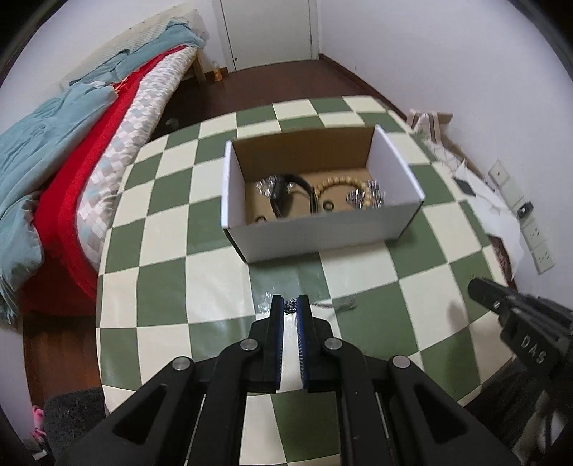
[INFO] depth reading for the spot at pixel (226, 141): 342 mm
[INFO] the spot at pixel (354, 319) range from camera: 199 mm
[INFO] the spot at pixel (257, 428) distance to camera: 153 mm
